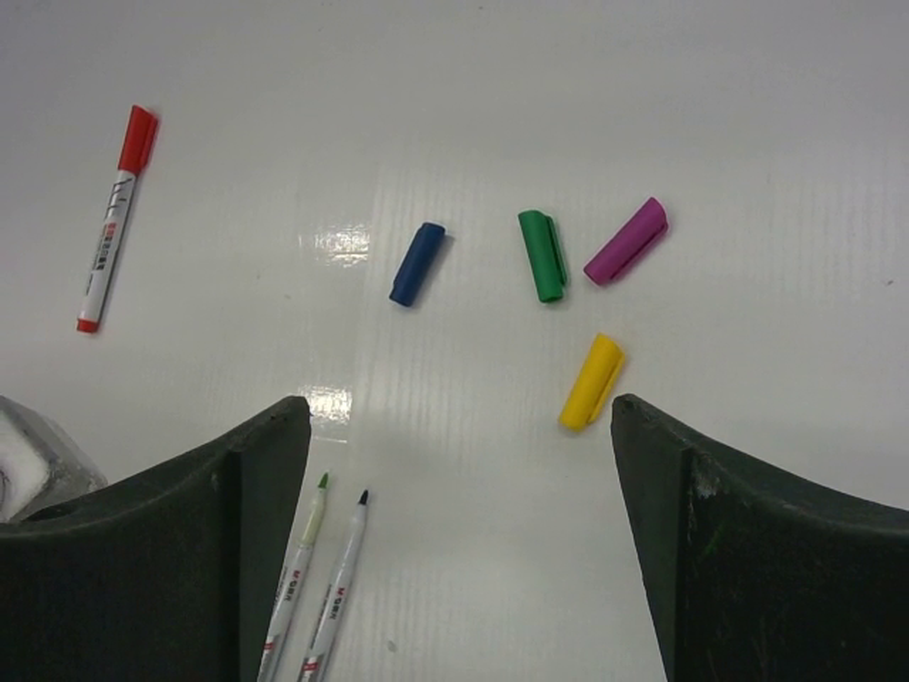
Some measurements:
Compared to the blue cap at (431, 235), does the yellow cap at (604, 361) lie to the left or the right in this wrist-camera image? right
Toward which side of the frame must the blue cap at (431, 235) be moved to get to the purple cap at (648, 223)? Say left or right. right
If you start at the blue cap at (431, 235) and move toward the yellow cap at (604, 361) in the picture, do you go down or up? down
If the robot picked up the purple cap at (648, 223) and carried it over to the yellow cap at (604, 361), would it move up or down in the image? down
Quick check: if the gripper pushes 5.2 centimetres straight ahead, do the fingertips go beyond the blue cap at (431, 235)? (Y/N) N
